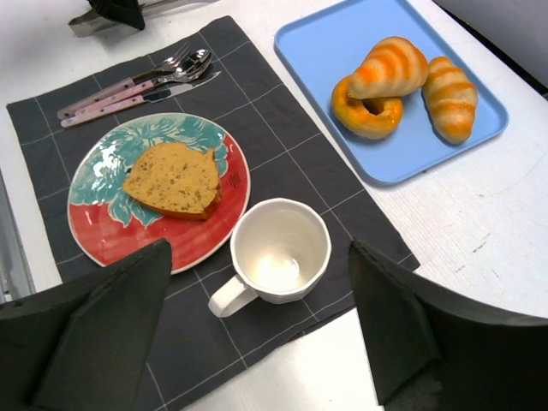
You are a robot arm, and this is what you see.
Is the bread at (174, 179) narrow enough to be grasped by fingers that can open only to 6 centimeters?
(a) Yes
(b) No
(b)
To get to the blue tray at (322, 46), must the cutlery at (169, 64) move right or left in the picture?
(a) right
(b) left
(a)
For the bread to end up at the blue tray at (322, 46), does it shift right or left?
(a) left
(b) right
(b)
If the robot picked up the cutlery and carried it over to the bread, would it move up or down in the image?
(a) up
(b) down
(b)
The bread stays where it is. Does the blue tray at (322, 46) need to move up or down in the image to get there?
(a) down
(b) up
(a)
